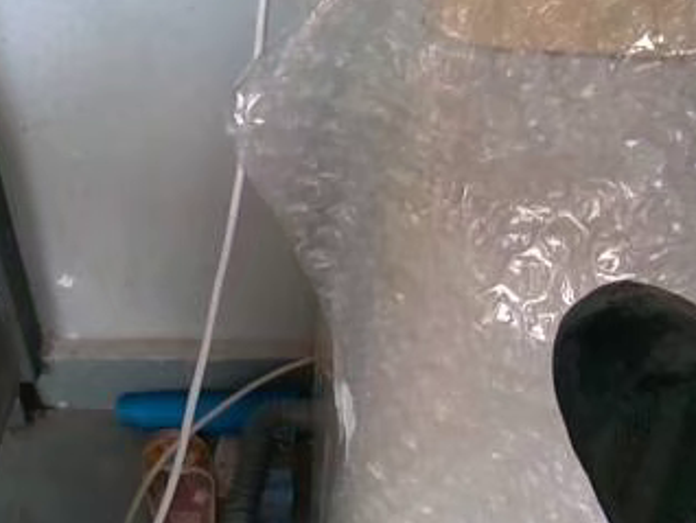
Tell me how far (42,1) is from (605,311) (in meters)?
0.737

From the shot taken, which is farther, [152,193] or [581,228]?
[152,193]

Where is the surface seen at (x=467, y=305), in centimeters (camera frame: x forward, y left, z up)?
(22.4, -2.9, -1.1)

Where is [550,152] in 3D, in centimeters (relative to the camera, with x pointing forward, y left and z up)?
(19.6, -4.2, 2.3)

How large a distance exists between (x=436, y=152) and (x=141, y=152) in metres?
0.677

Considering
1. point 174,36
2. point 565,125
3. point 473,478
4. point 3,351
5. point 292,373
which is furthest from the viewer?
point 292,373

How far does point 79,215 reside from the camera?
34.52 inches

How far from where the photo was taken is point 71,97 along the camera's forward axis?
2.631ft

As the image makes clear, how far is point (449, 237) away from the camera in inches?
8.55

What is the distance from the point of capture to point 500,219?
208mm

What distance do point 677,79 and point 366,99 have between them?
0.064 metres

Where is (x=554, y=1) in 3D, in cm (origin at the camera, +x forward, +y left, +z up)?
(17.9, -3.9, 5.0)

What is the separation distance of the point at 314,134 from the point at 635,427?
0.144m

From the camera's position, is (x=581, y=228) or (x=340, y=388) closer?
(x=581, y=228)

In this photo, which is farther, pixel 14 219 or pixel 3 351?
pixel 14 219

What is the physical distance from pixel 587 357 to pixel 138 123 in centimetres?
76.9

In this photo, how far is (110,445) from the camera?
0.975 meters

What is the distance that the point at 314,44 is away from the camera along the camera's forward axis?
19.8 centimetres

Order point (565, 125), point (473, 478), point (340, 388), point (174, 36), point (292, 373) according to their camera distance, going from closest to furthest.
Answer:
1. point (565, 125)
2. point (473, 478)
3. point (340, 388)
4. point (174, 36)
5. point (292, 373)

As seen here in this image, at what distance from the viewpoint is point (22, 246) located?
0.893 metres

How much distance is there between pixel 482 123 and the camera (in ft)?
0.648

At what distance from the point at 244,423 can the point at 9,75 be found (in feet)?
1.452

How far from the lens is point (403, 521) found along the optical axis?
0.960 ft
